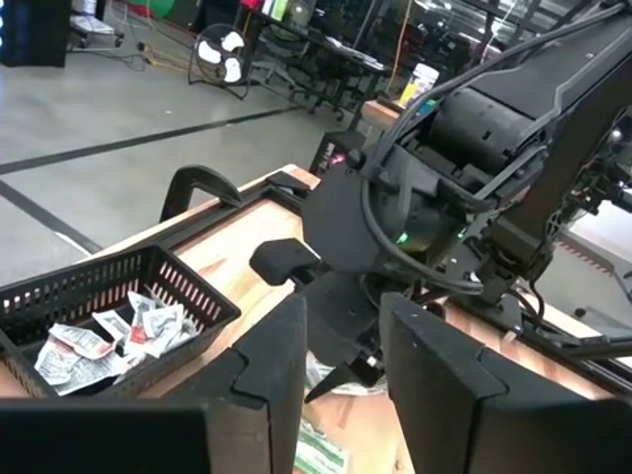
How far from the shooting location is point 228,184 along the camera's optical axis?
576mm

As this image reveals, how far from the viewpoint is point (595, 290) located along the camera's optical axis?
3109 mm

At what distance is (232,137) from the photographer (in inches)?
130.44

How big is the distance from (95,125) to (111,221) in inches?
40.34

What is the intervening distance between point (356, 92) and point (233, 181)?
7.875 ft

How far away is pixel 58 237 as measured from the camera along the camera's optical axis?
65.40 inches

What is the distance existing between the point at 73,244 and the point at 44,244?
9.9 cm

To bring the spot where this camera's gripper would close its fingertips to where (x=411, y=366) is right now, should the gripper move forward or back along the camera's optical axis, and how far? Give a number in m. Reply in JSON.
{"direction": "back", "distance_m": 0.027}

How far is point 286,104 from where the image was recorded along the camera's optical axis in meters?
4.609

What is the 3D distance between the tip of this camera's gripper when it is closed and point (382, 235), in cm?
11.4

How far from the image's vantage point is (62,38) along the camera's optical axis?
9.877 ft

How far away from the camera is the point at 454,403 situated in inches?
2.57

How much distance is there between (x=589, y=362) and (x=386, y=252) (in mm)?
549

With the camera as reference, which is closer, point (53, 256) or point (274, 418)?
point (274, 418)

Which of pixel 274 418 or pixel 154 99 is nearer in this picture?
pixel 274 418

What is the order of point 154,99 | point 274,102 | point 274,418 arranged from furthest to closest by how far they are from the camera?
point 274,102
point 154,99
point 274,418

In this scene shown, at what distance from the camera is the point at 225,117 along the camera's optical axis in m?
3.612

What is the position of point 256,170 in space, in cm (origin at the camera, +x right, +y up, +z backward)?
(-41.5, 45.9, -294.7)

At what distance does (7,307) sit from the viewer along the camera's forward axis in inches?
11.45

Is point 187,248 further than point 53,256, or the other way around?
point 53,256

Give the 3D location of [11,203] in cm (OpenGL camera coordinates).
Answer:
(-125.3, 13.8, -171.2)

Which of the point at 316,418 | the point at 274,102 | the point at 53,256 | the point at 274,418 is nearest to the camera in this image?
the point at 274,418

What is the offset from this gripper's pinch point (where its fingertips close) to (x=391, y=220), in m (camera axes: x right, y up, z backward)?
(0.031, 0.029, -0.112)

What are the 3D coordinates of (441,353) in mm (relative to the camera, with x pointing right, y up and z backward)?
(21, -20, -72)

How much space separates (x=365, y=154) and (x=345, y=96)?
466.4 cm

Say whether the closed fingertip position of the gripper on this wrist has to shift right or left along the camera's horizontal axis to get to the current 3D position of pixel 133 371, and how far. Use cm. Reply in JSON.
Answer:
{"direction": "left", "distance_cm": 12.9}
